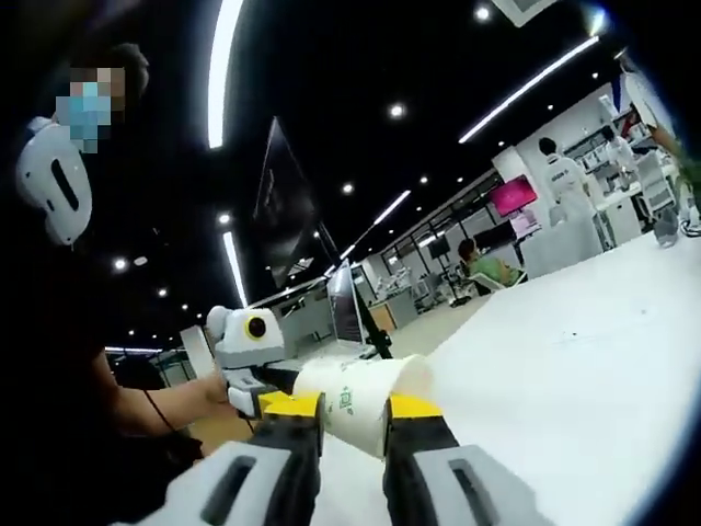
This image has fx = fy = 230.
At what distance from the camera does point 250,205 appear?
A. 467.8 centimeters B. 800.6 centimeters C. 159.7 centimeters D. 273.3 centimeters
D
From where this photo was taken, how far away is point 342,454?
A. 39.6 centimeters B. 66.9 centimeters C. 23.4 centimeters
A
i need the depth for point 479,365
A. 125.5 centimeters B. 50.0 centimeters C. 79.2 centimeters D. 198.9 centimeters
B
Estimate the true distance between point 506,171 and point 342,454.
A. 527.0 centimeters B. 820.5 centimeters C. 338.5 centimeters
A
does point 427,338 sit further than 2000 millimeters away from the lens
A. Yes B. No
A
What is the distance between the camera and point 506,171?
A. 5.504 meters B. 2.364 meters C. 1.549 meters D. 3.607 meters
D
